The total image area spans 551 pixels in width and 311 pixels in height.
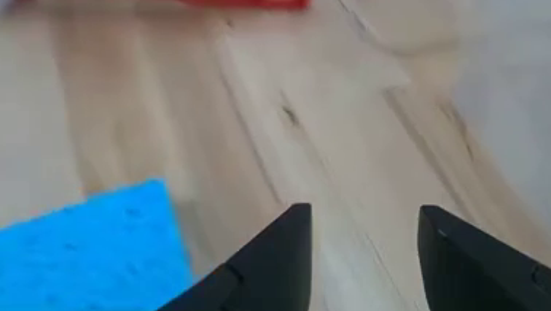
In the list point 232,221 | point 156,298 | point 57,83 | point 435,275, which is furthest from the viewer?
point 57,83

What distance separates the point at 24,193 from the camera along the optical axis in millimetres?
224

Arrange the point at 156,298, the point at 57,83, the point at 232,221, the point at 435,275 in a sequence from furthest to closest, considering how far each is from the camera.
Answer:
the point at 57,83 → the point at 232,221 → the point at 156,298 → the point at 435,275

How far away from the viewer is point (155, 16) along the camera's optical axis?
291 mm

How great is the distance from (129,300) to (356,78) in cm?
16.5

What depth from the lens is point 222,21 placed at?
288 millimetres

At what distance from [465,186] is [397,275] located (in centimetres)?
6.0

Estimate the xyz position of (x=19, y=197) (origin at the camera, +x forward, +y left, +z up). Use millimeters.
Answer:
(222, 114, -19)

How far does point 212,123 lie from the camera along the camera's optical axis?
0.816 feet

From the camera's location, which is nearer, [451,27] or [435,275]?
[435,275]

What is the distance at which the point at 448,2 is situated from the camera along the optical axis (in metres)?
0.312

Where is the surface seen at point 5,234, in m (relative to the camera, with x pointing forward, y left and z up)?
(0.198, 0.106, -0.031)

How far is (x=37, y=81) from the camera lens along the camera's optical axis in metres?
0.264

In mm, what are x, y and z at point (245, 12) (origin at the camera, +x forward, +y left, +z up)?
(293, 18, 88)

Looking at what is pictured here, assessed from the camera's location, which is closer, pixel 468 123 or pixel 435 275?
pixel 435 275

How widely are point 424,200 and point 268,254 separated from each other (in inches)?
6.34

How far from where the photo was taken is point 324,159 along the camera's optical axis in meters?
0.236

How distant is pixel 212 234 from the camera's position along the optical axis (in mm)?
212

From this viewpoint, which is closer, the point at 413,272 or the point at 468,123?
the point at 413,272

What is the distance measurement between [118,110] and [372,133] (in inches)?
5.23

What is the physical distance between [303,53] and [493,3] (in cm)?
14.5

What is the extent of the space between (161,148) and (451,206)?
14.4 cm

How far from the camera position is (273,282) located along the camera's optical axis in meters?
0.069
